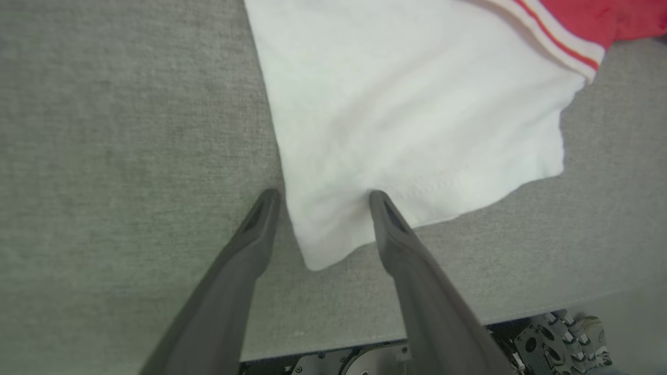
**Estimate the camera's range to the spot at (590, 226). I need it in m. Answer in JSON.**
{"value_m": 0.143}

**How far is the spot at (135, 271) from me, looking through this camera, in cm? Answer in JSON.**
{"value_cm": 9.0}

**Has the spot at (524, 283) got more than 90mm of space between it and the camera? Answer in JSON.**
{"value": true}

